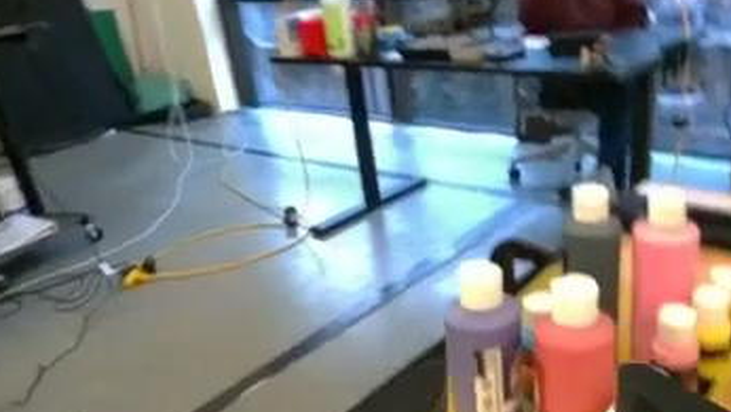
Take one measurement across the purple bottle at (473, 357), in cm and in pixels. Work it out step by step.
Physical span ≈ 4.5 cm
Endpoints: (446, 358), (516, 356)
Span in the image = sqrt((516 - 446)^2 + (358 - 356)^2) = 70 px
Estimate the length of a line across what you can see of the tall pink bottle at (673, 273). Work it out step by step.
Physical span ≈ 4.8 cm
Endpoints: (632, 273), (698, 273)
Span in the image = 698 - 632 = 66 px
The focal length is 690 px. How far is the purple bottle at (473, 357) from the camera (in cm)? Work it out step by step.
Depth = focal length * physical span / span in the image = 690 * 4.5 / 70 = 44.4 cm
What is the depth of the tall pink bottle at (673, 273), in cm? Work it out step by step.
Depth = focal length * physical span / span in the image = 690 * 4.8 / 66 = 50.2 cm
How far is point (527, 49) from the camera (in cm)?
233.0
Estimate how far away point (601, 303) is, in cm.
56.2
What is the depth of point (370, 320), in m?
2.39
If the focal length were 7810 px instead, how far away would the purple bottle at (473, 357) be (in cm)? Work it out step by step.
Depth = focal length * physical span / span in the image = 7810 * 4.5 / 70 = 502.1 cm
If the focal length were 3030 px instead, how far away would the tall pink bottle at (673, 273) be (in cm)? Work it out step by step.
Depth = focal length * physical span / span in the image = 3030 * 4.8 / 66 = 220.4 cm
